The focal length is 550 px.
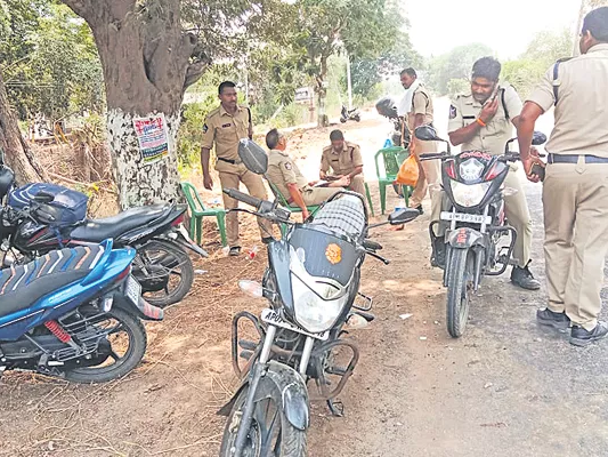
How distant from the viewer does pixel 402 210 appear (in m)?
2.63

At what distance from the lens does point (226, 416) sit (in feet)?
8.68

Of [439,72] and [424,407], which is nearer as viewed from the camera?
[424,407]

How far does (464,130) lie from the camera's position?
434cm

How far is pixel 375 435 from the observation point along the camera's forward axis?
2.71 meters

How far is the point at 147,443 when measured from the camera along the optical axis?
2.74 metres

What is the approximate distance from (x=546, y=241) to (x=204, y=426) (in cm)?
251

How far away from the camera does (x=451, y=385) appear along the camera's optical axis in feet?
10.3

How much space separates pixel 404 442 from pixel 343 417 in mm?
350

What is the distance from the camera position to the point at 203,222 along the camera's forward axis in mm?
7308

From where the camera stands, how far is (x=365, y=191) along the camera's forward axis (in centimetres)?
688

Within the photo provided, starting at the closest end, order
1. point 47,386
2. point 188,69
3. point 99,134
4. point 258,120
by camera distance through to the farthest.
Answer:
1. point 47,386
2. point 188,69
3. point 99,134
4. point 258,120

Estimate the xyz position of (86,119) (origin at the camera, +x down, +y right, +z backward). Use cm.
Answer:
(-213, -427, -1064)

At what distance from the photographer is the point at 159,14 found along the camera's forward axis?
4568 mm

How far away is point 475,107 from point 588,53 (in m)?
1.03

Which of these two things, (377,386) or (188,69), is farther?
(188,69)

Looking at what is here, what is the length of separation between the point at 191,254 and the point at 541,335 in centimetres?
333

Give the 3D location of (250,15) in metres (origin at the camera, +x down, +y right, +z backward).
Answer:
(-2.29, -0.58, -5.91)

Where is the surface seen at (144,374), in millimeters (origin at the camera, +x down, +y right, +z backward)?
(915, -1005, -3430)

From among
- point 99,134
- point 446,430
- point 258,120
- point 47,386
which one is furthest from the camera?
point 258,120

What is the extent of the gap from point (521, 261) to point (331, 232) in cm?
243

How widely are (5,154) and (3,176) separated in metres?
1.71

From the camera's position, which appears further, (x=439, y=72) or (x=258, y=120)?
(x=439, y=72)
